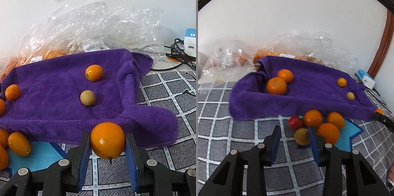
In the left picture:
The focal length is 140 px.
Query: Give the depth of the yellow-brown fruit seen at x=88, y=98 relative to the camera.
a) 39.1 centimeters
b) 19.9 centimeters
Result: b
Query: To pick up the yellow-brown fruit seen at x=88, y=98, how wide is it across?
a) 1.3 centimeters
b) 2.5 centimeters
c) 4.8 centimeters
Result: b
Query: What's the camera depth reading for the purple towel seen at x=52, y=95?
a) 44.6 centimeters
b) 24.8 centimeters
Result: b
